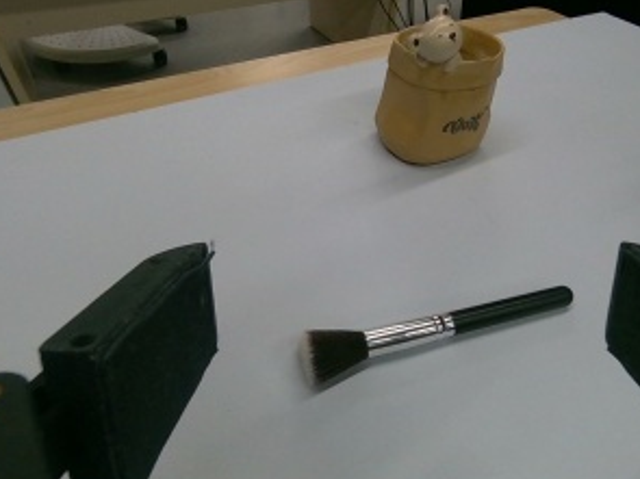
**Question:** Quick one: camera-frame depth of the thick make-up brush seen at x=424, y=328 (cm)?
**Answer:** 22.6 cm

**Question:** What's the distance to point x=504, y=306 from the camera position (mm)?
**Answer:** 235 mm

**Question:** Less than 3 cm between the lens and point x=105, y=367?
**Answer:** No

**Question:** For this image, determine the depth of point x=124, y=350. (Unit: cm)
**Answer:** 6.7 cm

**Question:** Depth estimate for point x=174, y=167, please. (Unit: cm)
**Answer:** 34.0 cm

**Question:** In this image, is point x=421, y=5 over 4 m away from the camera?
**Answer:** No

